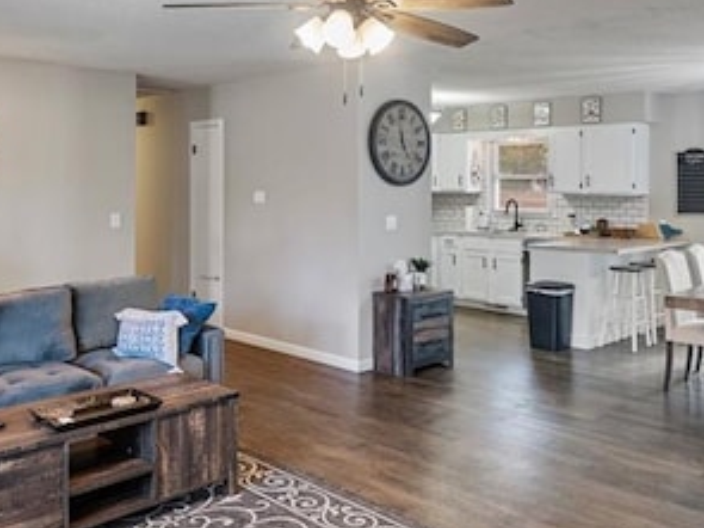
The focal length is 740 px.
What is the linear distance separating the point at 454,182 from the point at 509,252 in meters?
1.46

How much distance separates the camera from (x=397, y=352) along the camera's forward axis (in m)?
5.73

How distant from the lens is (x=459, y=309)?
28.4 ft

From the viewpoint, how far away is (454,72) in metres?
6.21

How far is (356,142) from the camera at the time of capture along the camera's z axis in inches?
225

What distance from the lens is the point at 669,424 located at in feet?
14.5

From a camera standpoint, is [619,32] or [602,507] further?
[619,32]

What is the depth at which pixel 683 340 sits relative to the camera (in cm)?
510

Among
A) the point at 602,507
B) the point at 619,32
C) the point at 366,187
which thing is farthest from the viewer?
the point at 366,187

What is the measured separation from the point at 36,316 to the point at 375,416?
6.82 ft

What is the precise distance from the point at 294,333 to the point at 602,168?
3.71 meters

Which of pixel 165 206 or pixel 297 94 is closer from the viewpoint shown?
pixel 297 94

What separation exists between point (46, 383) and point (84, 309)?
766mm

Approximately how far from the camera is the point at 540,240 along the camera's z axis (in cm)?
757

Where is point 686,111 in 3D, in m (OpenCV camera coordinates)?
(3.42, -1.56, 7.24)

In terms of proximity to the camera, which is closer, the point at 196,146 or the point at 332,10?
the point at 332,10

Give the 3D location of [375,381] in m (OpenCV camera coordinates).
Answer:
(0.19, 0.84, 5.60)

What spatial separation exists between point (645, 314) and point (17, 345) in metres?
5.29

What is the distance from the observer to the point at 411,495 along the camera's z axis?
352cm

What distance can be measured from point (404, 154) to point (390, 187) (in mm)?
319

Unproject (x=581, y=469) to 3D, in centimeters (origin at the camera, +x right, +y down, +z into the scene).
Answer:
(116, 102, 377)

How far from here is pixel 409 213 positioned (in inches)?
244

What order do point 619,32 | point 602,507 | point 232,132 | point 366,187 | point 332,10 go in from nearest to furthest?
point 332,10 < point 602,507 < point 619,32 < point 366,187 < point 232,132
